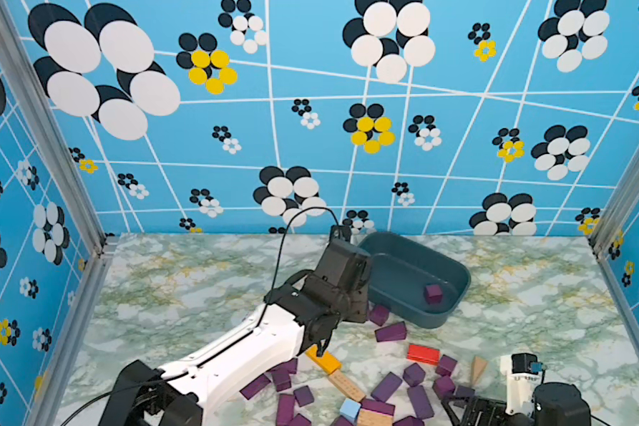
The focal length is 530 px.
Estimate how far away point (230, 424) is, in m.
0.950
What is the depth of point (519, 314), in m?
1.103
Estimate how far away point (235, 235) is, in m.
1.246
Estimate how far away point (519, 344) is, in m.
1.050
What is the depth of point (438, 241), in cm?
123.1
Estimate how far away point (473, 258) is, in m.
1.198
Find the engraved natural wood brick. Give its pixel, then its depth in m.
(343, 384), 0.980 m
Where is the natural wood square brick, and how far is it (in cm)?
(369, 422), 91.8 cm
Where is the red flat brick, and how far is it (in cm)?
(428, 355), 101.4 cm
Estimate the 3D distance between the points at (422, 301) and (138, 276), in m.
0.625
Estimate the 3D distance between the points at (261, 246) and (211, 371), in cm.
71.8
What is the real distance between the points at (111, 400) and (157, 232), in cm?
79.6
